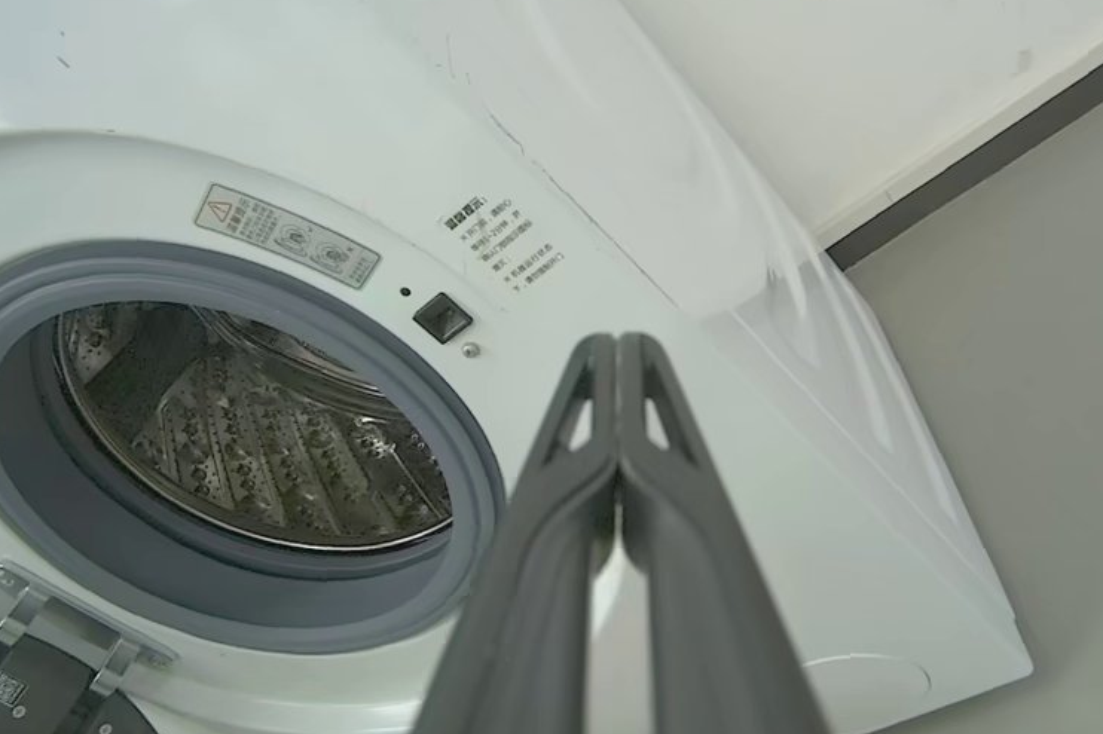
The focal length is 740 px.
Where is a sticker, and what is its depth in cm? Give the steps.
Location: (232, 213)
Edge pixels: (203, 202), (373, 270)
Span in pixels = sqrt((373 - 203)^2 + (270 - 202)^2) = 183 px
True span ≈ 8.2 cm
Depth = focal length * true span / span in pixels = 740 * 8.2 / 183 = 33.2 cm
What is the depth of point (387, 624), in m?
0.522
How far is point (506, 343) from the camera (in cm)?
37.4
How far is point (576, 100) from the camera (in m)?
0.411
